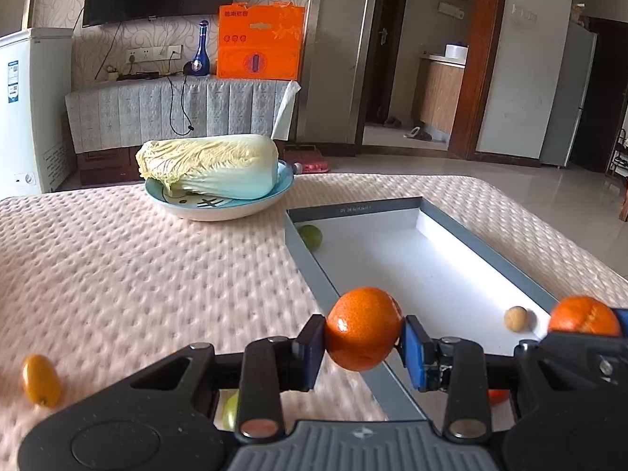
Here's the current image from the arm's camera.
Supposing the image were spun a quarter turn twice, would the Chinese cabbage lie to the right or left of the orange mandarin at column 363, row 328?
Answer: right
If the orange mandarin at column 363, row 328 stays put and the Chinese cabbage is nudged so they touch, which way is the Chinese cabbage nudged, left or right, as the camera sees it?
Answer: right
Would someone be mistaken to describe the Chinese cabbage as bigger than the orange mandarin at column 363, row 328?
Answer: no
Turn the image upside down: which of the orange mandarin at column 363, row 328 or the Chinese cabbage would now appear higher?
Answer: the orange mandarin
